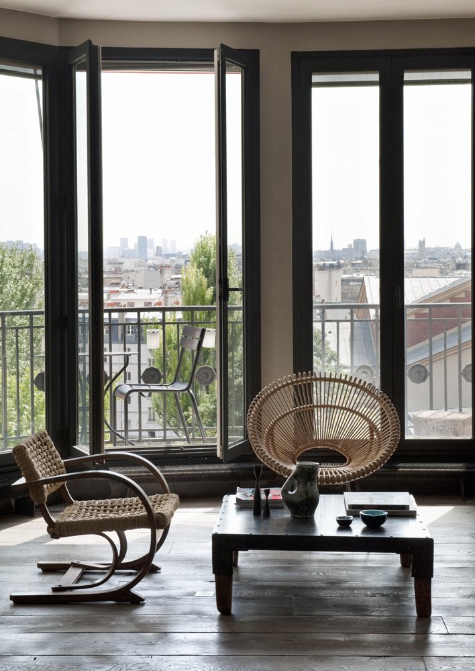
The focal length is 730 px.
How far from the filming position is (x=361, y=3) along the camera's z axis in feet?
14.1

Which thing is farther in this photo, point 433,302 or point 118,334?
point 118,334

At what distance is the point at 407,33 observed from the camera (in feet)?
15.2

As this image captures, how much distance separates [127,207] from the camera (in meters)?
7.08

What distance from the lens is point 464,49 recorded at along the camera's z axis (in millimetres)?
4598

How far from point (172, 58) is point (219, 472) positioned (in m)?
2.61

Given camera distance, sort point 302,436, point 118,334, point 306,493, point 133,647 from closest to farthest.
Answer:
point 133,647, point 306,493, point 302,436, point 118,334

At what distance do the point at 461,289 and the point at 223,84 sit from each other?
198cm

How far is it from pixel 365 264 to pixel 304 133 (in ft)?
3.03

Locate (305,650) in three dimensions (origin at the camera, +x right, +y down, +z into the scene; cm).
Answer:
(24, 111, 258)

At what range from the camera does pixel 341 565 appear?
136 inches

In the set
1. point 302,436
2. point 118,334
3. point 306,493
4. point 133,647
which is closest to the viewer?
point 133,647

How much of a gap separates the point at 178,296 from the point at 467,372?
3.12 meters

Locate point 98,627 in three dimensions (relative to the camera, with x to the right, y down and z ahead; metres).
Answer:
(-0.53, 1.12, 2.80)

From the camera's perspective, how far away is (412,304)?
15.5 feet

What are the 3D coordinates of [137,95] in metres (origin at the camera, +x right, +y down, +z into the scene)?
(-0.92, -2.21, 6.75)

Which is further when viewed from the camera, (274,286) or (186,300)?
(186,300)

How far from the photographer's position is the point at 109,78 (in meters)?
6.43

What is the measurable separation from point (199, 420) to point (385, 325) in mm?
1816

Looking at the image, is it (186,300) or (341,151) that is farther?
(186,300)

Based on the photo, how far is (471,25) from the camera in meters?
4.61

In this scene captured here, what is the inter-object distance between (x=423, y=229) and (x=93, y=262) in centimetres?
209

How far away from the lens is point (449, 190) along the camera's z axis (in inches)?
184
